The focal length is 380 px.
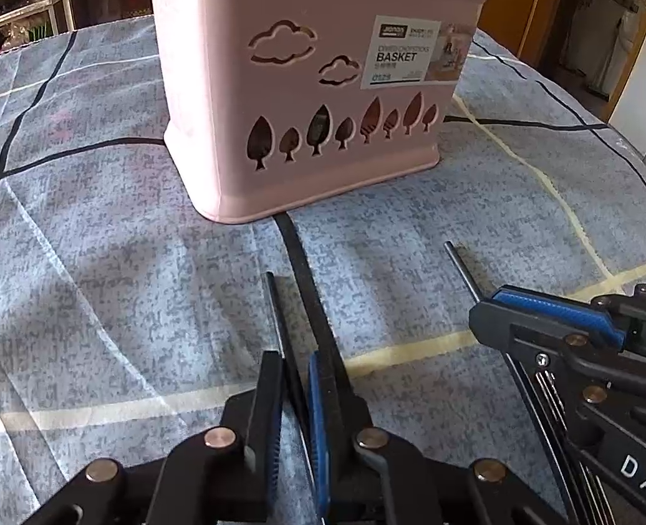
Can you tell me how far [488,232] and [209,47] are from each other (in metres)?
0.150

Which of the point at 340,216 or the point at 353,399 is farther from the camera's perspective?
the point at 340,216

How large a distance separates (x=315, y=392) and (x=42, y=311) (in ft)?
0.358

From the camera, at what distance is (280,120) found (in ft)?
0.468

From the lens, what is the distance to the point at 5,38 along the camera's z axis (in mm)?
694

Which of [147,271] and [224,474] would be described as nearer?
[224,474]

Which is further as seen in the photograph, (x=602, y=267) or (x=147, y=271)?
(x=602, y=267)

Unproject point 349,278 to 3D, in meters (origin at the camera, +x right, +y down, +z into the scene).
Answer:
(0.010, 0.006, 0.150)

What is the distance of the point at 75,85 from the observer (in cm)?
23.3

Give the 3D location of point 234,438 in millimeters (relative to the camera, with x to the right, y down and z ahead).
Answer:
(-19, 39, 76)

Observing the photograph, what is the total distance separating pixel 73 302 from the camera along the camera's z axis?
0.124 m

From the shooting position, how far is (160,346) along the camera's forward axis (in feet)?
0.396

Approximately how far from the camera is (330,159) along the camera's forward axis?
0.172 m

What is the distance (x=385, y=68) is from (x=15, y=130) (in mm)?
242

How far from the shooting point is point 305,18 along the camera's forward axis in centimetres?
11.2

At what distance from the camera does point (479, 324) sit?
0.449 feet

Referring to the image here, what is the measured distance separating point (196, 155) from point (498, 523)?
16.5 cm

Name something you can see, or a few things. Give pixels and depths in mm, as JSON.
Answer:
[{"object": "thin black utensil", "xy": [277, 310], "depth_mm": 137}, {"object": "basket", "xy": [310, 85], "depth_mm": 136}]
